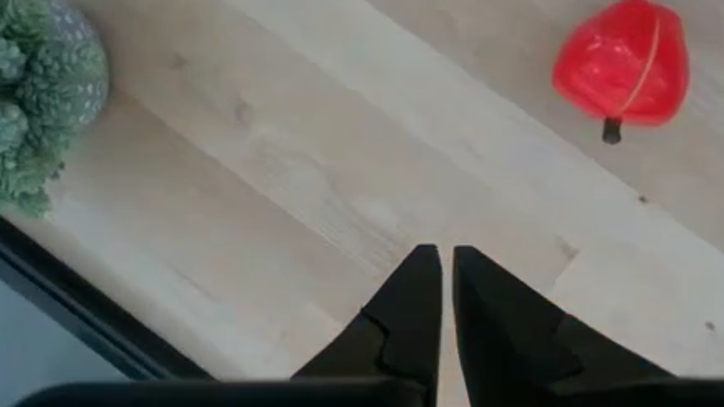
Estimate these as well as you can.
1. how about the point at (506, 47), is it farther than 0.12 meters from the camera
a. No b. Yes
b.
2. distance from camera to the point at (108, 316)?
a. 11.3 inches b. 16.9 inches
b.
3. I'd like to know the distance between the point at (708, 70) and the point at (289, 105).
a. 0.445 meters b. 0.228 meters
b.
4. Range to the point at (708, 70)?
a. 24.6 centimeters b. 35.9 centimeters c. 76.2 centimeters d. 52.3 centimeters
a.
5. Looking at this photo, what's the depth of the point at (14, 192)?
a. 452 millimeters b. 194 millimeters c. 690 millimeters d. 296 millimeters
d.
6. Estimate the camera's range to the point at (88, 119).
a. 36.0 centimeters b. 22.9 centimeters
a.
